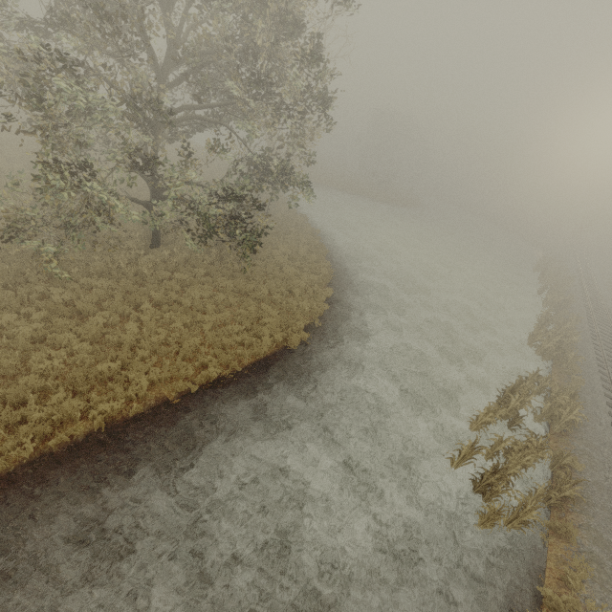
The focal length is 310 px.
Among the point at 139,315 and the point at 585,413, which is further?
the point at 585,413

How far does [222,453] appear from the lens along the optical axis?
899cm

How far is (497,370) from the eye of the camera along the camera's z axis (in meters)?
17.5

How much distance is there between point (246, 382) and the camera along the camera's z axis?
11312 mm

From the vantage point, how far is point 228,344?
12.1m

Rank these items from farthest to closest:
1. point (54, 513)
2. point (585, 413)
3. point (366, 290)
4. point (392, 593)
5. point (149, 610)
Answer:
1. point (366, 290)
2. point (585, 413)
3. point (392, 593)
4. point (54, 513)
5. point (149, 610)

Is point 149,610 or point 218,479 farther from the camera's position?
point 218,479

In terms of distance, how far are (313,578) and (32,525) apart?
6.31 metres

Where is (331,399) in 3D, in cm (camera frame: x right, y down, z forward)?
(99, 364, 1194)

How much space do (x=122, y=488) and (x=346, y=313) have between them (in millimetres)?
12716

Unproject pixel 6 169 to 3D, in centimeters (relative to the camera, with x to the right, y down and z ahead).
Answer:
(-1906, -866, 1945)

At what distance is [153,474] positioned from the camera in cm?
801

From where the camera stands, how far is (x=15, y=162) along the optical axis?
66.7 feet

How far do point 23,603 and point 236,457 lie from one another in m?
4.75

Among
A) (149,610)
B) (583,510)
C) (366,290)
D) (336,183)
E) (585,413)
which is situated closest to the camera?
(149,610)

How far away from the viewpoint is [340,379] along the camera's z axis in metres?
13.0

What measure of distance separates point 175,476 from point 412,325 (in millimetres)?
14963

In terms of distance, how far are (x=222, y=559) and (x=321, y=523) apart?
8.75 ft

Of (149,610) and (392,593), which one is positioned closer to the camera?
(149,610)

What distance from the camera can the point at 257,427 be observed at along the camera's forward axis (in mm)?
10000

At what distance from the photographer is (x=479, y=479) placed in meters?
10.5

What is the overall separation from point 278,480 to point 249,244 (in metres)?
8.85

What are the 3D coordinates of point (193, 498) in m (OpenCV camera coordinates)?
(-2.89, 4.95, 7.86)
